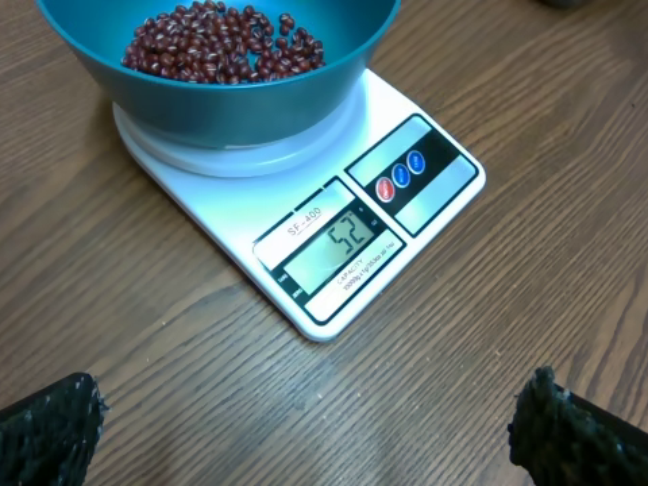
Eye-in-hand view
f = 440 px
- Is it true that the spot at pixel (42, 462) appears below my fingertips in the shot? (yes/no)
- yes
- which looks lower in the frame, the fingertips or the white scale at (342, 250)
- the fingertips
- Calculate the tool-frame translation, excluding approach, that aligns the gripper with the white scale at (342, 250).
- right: 14 millimeters, down: 33 millimeters
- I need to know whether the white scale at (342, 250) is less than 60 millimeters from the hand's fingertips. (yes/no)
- no
